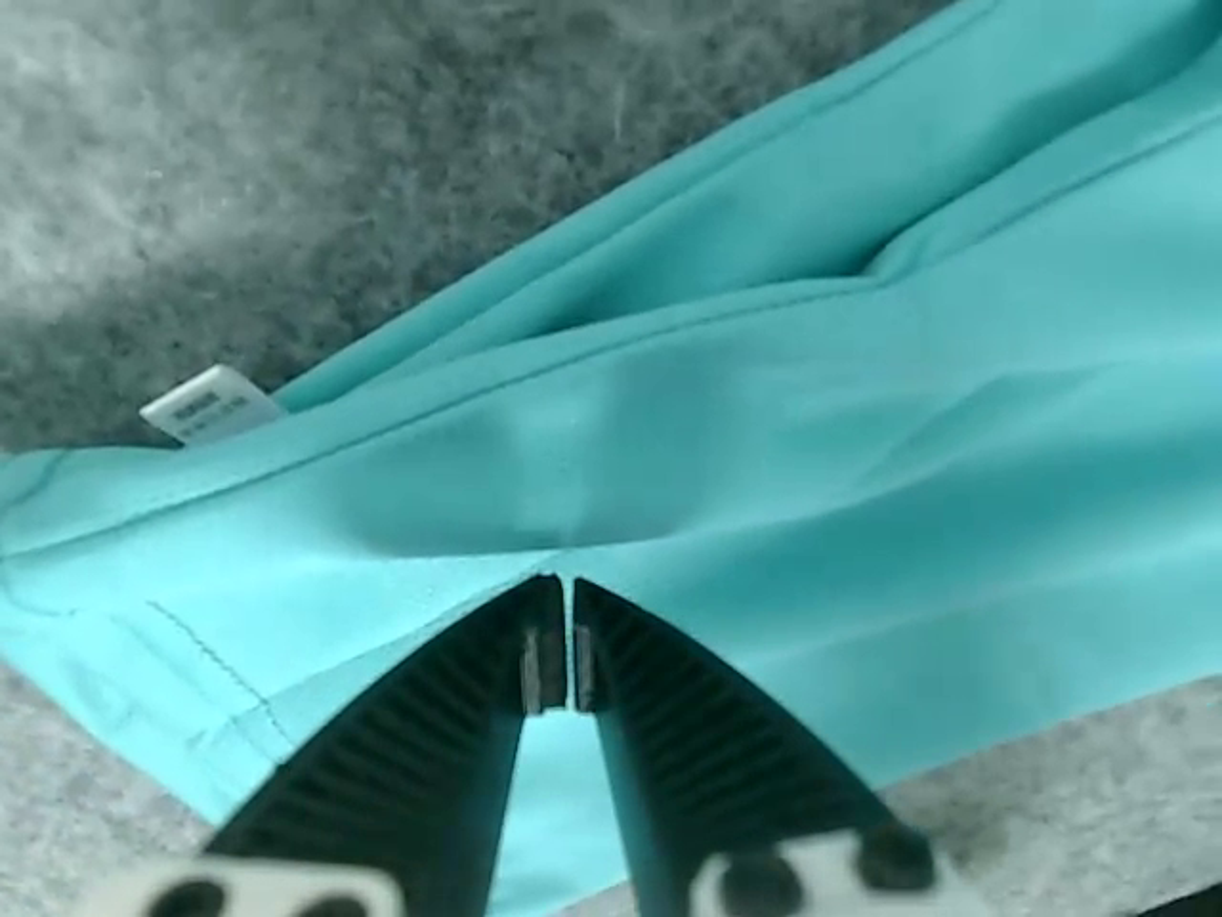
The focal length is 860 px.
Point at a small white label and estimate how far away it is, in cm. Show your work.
Location: (210, 405)
Opposite edges: (152, 425), (258, 388)
Span in pixels = sqrt((258 - 152)**2 + (425 - 388)**2) = 112 px
True span ~ 1.7 cm
Distance from the camera = focal length * true span / span in pixels = 860 * 1.7 / 112 = 13.1 cm
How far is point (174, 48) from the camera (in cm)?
10.1
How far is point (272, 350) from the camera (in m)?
0.124
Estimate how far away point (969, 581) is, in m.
0.154
